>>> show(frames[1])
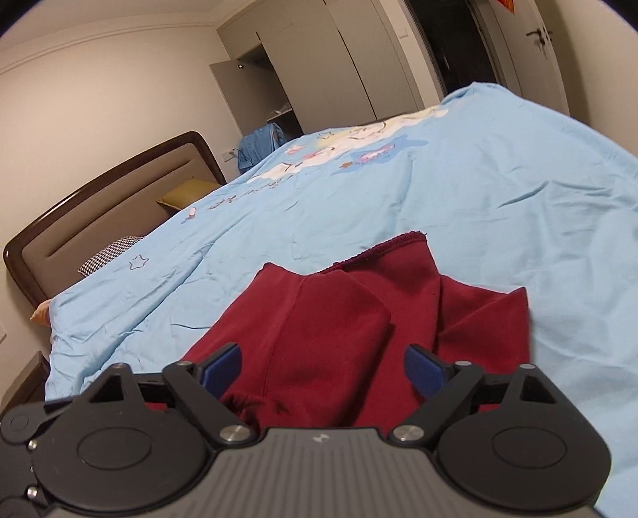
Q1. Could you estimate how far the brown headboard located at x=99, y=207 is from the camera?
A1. 146 cm.

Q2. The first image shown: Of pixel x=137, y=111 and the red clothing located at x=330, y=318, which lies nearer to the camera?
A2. The red clothing located at x=330, y=318.

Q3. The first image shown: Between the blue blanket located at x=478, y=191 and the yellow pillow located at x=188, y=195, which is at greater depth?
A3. The yellow pillow.

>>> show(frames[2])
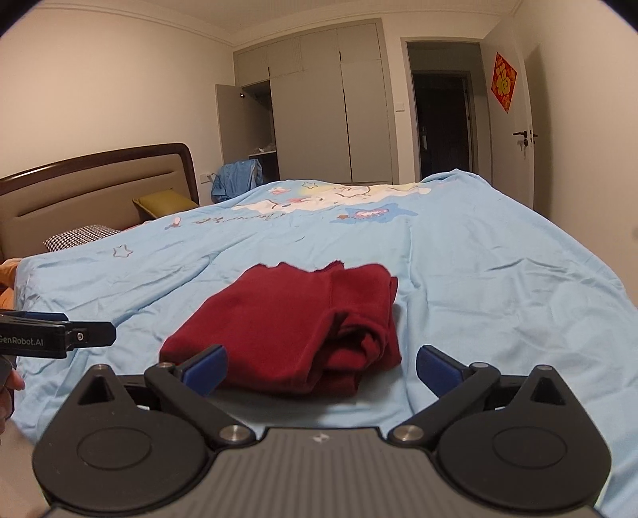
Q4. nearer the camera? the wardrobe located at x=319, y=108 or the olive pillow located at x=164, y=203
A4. The olive pillow.

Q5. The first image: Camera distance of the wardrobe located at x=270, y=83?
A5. 302 cm.

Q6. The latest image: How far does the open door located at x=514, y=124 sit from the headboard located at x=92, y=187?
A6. 305 cm.

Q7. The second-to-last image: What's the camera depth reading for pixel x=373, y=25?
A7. 192 cm.

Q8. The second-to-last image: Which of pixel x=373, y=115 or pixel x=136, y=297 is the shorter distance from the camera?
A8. Pixel x=136, y=297.

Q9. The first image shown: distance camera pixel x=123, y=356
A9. 39 cm.

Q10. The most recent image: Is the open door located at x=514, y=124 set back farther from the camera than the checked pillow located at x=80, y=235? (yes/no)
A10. Yes.

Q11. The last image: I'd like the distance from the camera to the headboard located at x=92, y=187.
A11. 138 cm.

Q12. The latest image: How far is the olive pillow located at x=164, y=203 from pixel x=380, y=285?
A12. 187 cm.

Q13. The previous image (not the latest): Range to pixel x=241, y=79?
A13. 268 cm.

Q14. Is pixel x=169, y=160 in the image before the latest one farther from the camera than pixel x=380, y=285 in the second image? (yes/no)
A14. Yes.

